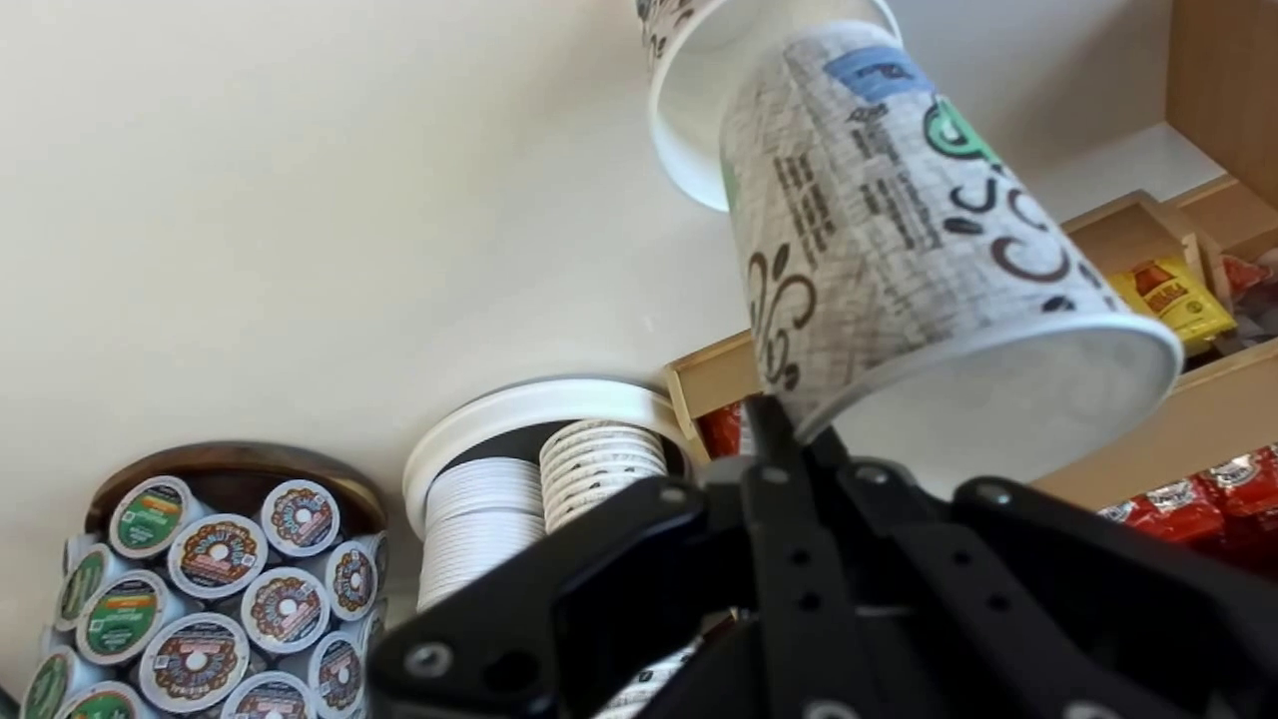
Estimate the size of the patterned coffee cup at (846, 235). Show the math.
Actual span: about 12.9 cm
Endpoints: (727, 107), (1061, 466)
Span in pixels = sqrt((1061 - 727)^2 + (466 - 107)^2) = 490 px
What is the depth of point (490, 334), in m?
0.46
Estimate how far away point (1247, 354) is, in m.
0.39
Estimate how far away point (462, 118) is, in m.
0.35
